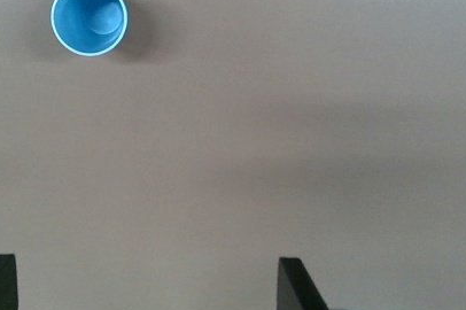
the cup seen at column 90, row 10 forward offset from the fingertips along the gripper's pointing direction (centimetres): 41.4
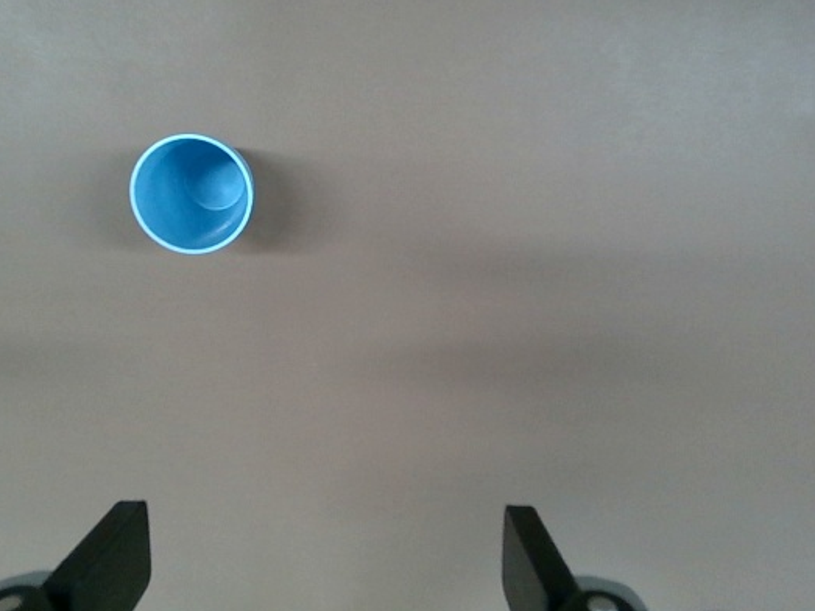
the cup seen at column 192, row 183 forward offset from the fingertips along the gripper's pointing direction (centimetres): 34.5
